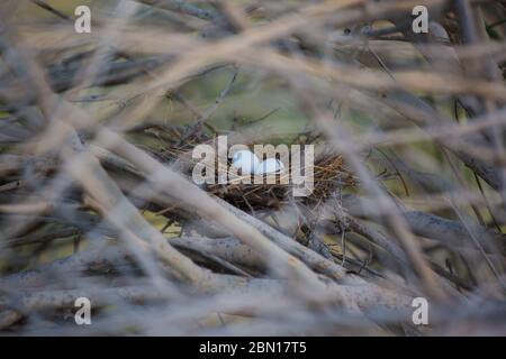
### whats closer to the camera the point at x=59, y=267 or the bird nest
point at x=59, y=267

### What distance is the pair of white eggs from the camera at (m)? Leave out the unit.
1.183

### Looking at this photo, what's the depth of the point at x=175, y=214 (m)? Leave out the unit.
1.053

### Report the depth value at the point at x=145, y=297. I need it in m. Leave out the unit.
0.894

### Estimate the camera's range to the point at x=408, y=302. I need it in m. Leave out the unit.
0.916

